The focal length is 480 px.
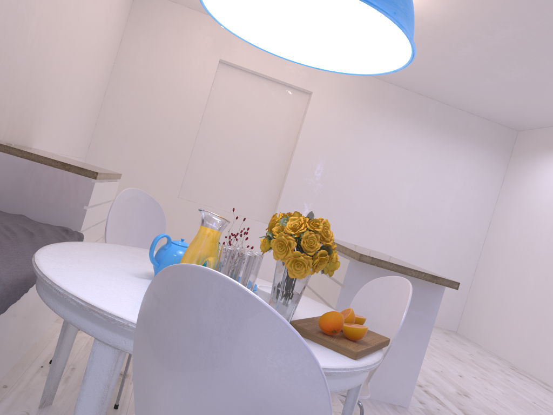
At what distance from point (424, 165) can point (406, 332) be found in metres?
3.93

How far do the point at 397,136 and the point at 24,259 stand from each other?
5.30 meters

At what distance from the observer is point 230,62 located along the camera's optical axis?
5.91m

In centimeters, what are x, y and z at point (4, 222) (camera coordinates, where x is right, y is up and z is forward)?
(-135, -8, 238)

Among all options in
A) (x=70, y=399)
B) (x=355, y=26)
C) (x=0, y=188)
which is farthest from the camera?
(x=0, y=188)

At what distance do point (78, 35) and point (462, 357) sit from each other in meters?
4.83

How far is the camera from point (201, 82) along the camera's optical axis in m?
5.85

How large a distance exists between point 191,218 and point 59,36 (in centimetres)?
279

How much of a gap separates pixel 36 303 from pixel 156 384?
1535 millimetres

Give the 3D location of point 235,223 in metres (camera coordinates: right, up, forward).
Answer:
(-0.51, -0.21, 6.03)

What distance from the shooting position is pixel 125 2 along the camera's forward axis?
5.29 metres

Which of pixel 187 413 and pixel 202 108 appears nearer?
pixel 187 413

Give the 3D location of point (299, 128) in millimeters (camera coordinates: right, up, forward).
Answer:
(305, 1020, 6218)

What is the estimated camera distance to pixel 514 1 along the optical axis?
3.56 meters

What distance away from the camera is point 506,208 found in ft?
21.1

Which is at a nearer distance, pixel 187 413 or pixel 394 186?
pixel 187 413

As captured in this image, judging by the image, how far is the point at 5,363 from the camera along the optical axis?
1.86 m

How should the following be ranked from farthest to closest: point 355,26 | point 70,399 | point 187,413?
point 70,399 > point 355,26 > point 187,413

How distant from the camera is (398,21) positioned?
1.02 meters

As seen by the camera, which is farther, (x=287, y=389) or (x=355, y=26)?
(x=355, y=26)

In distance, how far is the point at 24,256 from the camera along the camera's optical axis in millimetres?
1883

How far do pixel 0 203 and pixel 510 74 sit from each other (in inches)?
185

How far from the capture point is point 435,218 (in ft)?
21.4
